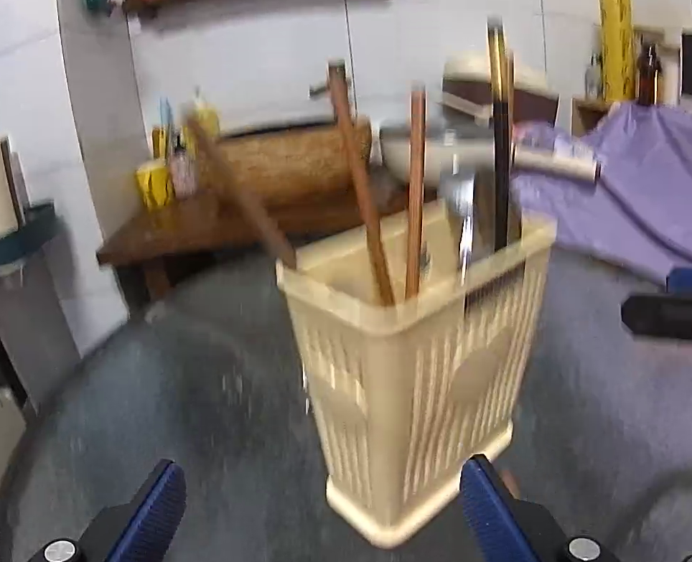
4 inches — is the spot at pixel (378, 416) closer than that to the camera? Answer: no
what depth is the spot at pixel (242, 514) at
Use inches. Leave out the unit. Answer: 9.8
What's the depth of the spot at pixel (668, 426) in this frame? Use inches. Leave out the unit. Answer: 10.9
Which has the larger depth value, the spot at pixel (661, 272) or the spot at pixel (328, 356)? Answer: spot at pixel (661, 272)
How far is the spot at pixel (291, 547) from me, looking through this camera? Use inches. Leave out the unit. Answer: 8.9
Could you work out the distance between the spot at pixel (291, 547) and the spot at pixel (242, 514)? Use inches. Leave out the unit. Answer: 1.7
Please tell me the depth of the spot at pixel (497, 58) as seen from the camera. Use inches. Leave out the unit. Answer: 7.9
